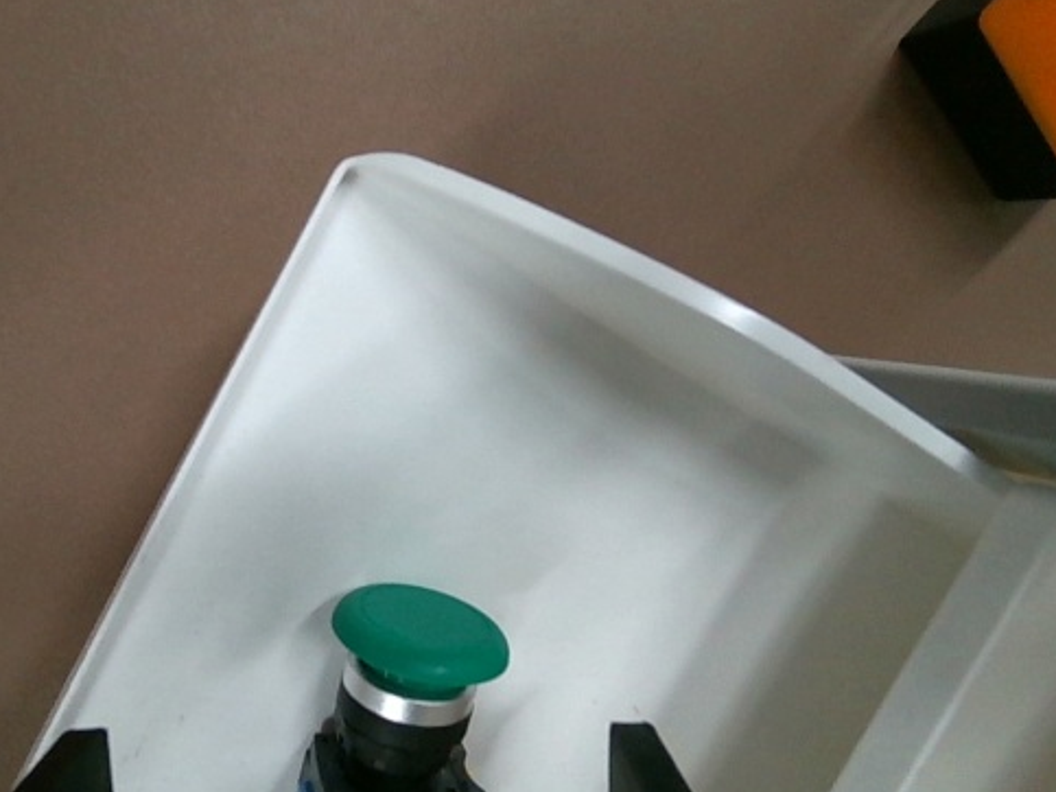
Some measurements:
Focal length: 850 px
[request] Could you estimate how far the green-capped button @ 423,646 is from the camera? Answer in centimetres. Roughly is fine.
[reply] 17cm
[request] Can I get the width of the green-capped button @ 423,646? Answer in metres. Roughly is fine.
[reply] 0.04m
